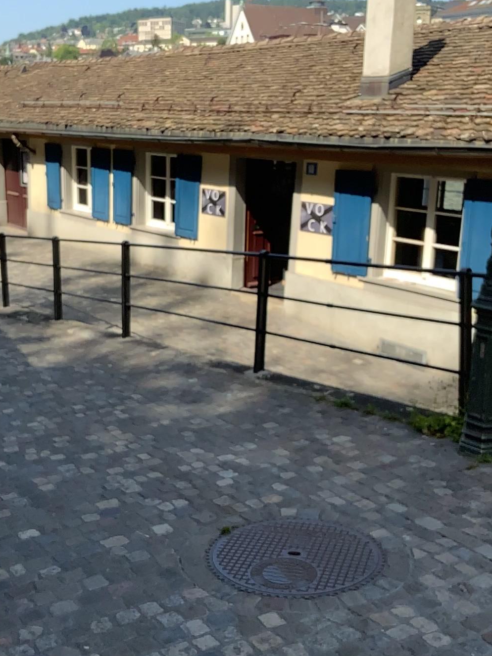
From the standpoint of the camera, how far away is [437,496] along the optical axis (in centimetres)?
390

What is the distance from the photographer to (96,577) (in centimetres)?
315

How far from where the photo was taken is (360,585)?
305 cm

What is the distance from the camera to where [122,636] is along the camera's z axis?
2.73m

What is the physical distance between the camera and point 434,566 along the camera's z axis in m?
3.18

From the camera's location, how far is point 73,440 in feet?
16.1

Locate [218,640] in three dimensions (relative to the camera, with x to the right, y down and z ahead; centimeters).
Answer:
(-9, 105, 270)

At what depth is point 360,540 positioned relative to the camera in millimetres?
3434

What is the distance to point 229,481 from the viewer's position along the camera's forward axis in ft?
13.8

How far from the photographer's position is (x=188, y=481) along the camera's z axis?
166 inches
